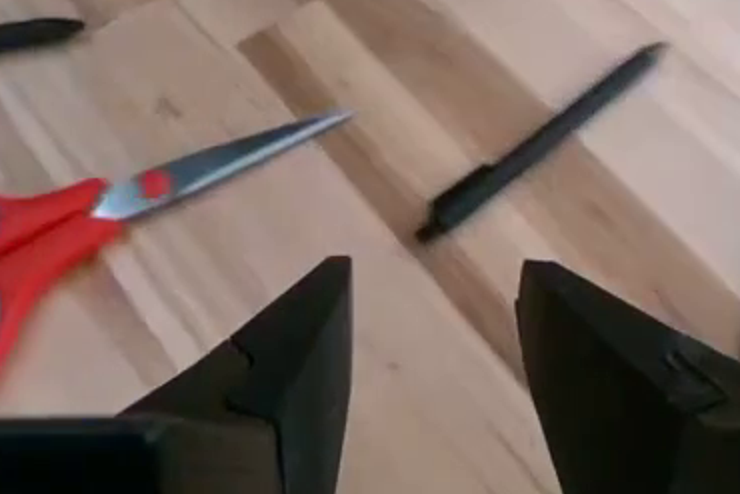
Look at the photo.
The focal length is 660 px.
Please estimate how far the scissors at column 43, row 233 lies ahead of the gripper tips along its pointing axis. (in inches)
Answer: 4.2
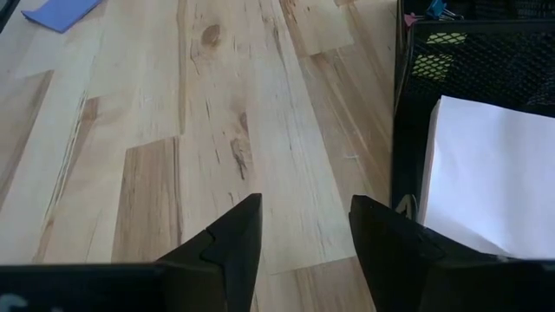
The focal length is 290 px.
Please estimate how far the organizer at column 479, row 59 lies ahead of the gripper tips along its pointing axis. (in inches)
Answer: 1.7
